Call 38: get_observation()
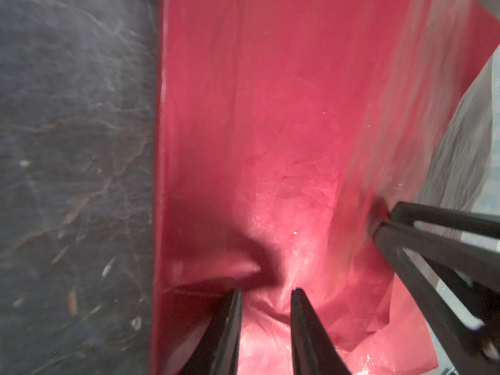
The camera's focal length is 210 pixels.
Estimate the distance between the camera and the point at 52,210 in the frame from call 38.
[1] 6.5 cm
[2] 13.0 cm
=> [1] 6.5 cm
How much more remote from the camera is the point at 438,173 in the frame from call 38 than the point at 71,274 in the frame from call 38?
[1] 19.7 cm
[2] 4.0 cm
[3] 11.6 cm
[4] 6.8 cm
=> [3] 11.6 cm
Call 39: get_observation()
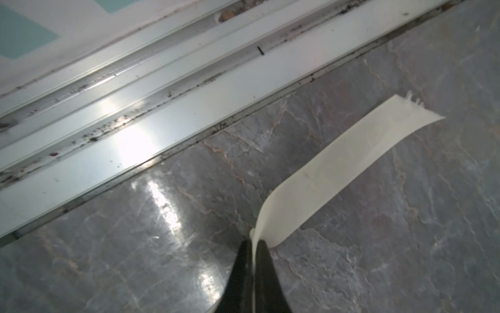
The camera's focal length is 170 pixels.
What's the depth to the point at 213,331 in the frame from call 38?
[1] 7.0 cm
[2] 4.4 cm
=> [1] 7.0 cm
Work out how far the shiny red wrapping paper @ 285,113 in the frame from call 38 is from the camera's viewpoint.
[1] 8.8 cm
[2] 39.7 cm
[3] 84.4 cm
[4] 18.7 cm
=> [1] 8.8 cm
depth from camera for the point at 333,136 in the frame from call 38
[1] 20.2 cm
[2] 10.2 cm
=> [2] 10.2 cm
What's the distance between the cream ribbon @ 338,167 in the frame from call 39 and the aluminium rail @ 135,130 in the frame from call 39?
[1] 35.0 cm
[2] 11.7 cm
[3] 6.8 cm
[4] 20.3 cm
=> [2] 11.7 cm
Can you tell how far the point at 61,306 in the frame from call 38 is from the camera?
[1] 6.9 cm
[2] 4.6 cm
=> [1] 6.9 cm
